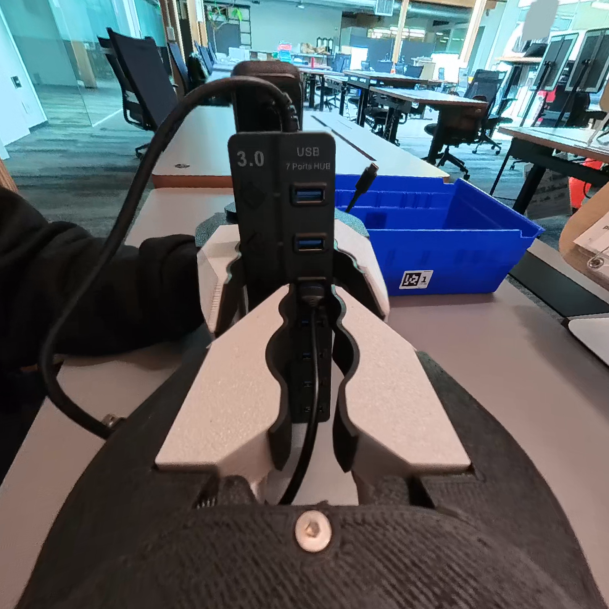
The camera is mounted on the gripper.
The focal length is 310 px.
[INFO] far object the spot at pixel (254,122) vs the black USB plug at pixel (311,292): spot at pixel (254,122)
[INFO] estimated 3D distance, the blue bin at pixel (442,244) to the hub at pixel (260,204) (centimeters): 29.6
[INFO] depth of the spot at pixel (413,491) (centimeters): 6.0
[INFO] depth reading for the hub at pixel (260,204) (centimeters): 13.9
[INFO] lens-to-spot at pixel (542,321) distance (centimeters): 39.7
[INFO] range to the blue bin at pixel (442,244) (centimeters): 36.8
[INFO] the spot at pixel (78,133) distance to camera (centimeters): 419.4
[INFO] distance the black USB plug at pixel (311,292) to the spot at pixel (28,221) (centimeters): 32.6
